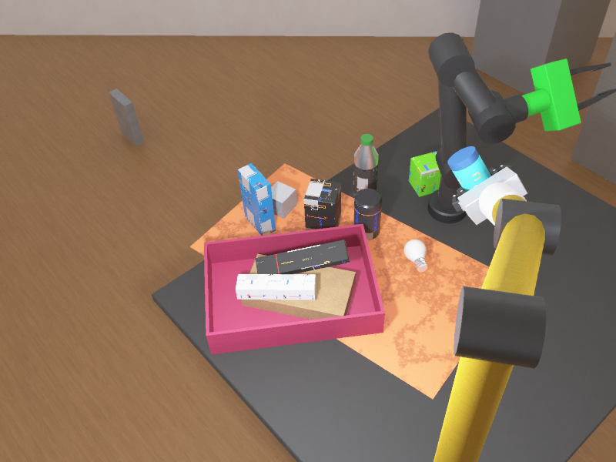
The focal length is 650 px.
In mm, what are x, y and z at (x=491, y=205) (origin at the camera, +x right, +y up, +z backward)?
(296, 42, -1048)

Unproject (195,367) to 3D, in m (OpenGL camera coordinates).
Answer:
(-0.400, -0.488, -2.320)

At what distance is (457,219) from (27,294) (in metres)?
1.775

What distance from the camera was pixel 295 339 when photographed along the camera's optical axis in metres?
1.414

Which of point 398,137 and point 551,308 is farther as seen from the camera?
point 398,137

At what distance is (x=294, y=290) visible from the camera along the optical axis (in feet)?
4.632

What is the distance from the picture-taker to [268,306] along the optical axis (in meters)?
1.466

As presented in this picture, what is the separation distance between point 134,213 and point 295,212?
136.1 cm

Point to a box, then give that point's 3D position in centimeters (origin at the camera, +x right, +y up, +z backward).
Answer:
[304, 259], at (-0.8, -6.3, -145.0)

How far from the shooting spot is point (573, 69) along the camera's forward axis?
4.516 ft

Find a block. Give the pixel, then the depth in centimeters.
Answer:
[283,199], 164.0 centimeters

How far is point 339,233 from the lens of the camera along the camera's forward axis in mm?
1558

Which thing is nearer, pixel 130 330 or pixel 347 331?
pixel 347 331

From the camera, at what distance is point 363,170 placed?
162.4 cm

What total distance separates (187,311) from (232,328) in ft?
0.396

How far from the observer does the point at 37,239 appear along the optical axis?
9.047ft

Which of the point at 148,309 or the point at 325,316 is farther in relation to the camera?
the point at 148,309

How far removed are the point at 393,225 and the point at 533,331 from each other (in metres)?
0.993

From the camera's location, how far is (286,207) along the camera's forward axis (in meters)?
1.657
